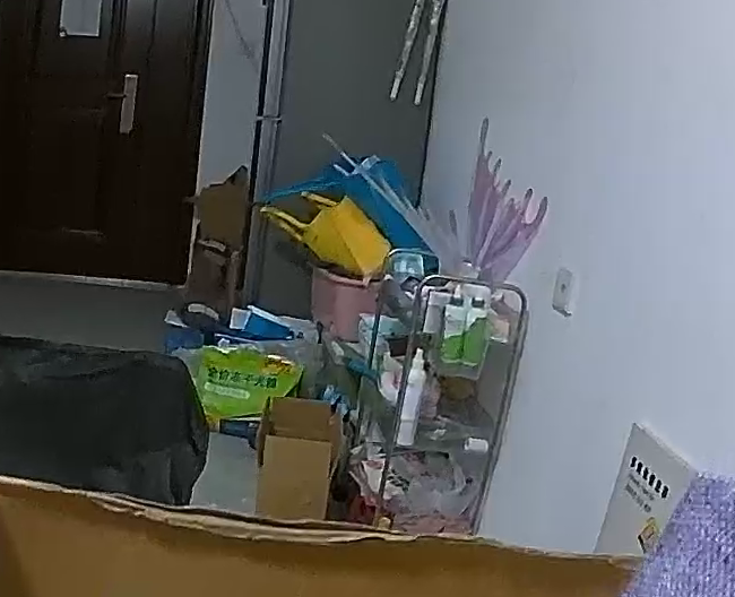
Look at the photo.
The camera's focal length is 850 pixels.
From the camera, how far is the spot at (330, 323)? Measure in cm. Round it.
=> Approximately 250 cm
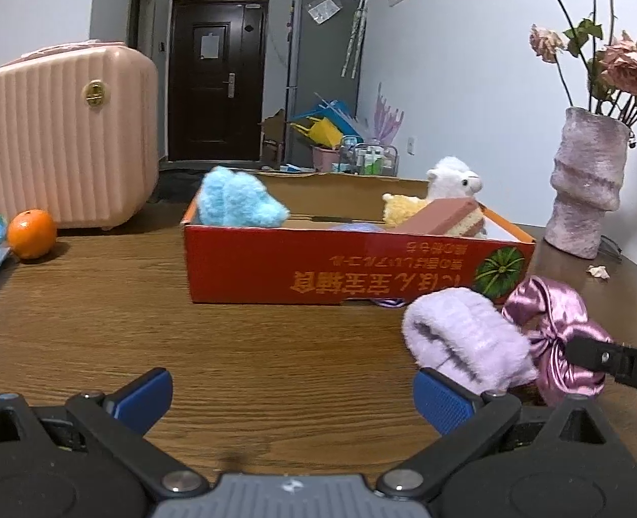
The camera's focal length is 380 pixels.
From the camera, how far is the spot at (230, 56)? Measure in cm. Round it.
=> Approximately 403 cm
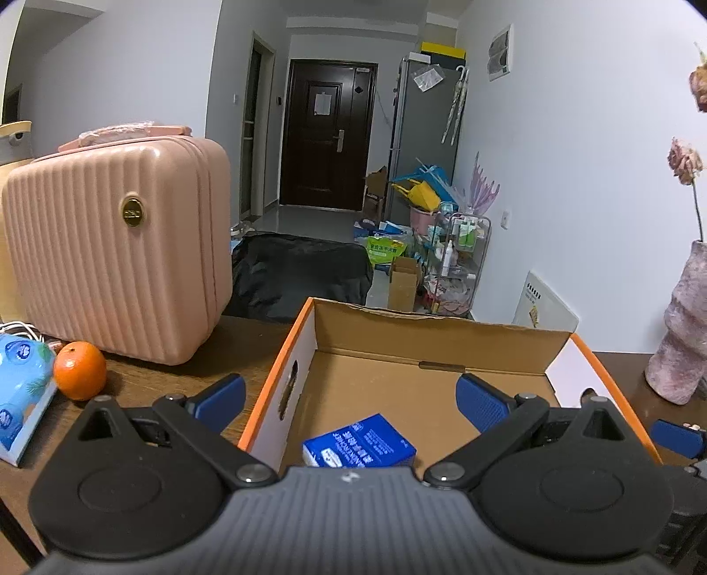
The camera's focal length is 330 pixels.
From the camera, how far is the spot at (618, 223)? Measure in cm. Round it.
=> Approximately 72 cm
